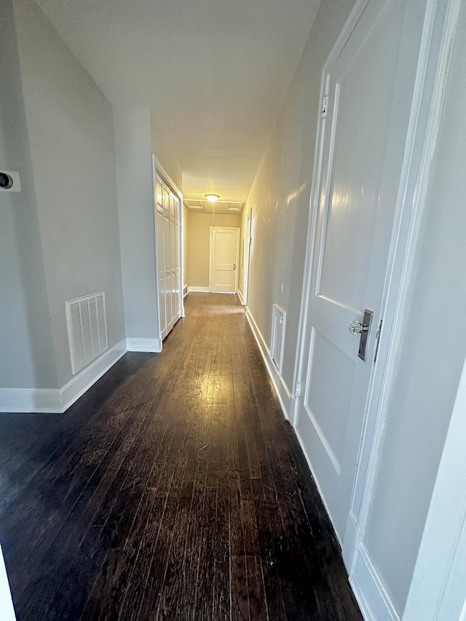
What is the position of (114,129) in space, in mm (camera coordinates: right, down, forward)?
(-1231, -1886, 2504)

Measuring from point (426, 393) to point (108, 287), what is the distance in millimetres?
2649

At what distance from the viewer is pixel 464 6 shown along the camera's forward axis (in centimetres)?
54

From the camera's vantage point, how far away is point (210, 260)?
8.15 metres

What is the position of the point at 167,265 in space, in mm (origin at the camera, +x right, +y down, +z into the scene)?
(-936, -641, 3420)

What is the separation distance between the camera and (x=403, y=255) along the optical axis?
688mm

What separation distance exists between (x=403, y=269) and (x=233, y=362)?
227cm

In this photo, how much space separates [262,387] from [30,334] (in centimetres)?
188

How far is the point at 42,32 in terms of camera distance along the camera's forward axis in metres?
1.53

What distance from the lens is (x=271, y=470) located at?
1.35 metres

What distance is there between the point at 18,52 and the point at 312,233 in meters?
1.98

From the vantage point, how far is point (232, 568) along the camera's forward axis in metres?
0.91

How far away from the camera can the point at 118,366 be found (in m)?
2.59

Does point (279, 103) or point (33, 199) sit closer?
point (33, 199)

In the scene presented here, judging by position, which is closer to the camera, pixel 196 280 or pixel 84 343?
pixel 84 343

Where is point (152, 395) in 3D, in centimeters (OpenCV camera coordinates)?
(-68, 73, 205)

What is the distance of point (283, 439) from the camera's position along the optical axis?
5.27ft

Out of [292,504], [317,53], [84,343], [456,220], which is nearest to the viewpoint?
[456,220]

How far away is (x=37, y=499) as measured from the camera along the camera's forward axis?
3.78 ft

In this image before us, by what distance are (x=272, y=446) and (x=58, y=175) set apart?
238 centimetres

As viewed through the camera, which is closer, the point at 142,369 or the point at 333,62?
the point at 333,62

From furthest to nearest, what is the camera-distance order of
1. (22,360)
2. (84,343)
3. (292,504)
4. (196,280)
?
1. (196,280)
2. (84,343)
3. (22,360)
4. (292,504)

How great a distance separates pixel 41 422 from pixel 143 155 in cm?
261
